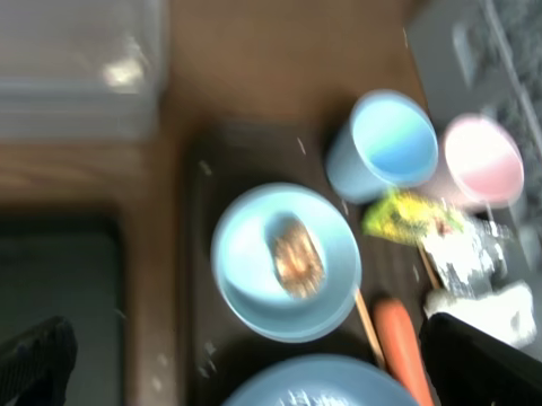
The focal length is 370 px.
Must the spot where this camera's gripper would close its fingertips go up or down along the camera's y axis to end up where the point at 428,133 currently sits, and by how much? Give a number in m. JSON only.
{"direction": "up", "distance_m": 0.092}

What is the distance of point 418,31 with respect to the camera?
446mm

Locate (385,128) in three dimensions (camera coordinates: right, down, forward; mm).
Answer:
(104, -68, 340)

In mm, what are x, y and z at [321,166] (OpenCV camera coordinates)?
(50, -37, 379)

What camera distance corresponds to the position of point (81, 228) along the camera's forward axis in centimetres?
30.6

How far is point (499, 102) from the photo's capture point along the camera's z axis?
35.2 centimetres

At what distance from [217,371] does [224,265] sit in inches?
3.43

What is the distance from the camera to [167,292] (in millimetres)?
311

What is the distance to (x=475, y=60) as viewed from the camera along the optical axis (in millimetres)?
379

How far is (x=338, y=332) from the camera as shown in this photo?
33.3 cm

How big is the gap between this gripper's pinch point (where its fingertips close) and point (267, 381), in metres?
0.23

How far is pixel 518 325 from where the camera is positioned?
1.081 ft

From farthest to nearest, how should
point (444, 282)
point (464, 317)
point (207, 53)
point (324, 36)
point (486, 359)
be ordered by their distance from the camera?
point (324, 36)
point (207, 53)
point (444, 282)
point (464, 317)
point (486, 359)

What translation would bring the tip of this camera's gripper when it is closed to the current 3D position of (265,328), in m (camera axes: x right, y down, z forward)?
(0.002, 0.063, 0.187)

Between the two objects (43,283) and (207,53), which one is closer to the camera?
(43,283)

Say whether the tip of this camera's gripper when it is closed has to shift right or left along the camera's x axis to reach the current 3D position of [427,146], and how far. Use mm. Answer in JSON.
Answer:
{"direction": "right", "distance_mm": 137}

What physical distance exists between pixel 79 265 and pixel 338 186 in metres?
0.24

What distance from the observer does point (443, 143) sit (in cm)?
31.6

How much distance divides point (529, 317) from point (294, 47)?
353mm

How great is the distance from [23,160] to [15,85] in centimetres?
9.9

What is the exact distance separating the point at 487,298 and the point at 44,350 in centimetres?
34.5

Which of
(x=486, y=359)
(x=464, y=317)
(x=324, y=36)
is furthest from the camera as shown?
(x=324, y=36)

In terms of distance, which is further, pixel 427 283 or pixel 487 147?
pixel 427 283

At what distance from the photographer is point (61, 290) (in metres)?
0.29

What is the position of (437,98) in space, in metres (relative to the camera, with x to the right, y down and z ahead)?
(0.186, -0.117, 0.420)

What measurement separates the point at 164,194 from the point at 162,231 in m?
0.04

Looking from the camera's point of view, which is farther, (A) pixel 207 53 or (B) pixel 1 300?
(A) pixel 207 53
